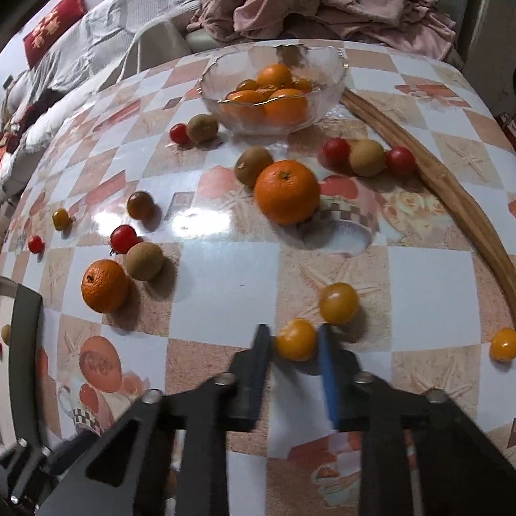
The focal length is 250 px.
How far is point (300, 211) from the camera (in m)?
0.13
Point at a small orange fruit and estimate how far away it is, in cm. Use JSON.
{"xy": [295, 343], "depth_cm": 11.1}
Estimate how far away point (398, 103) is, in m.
0.19
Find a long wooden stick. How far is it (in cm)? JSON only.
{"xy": [436, 176], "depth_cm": 14.5}
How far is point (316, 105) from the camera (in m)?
0.15
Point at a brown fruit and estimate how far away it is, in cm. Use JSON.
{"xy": [251, 164], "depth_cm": 14.3}
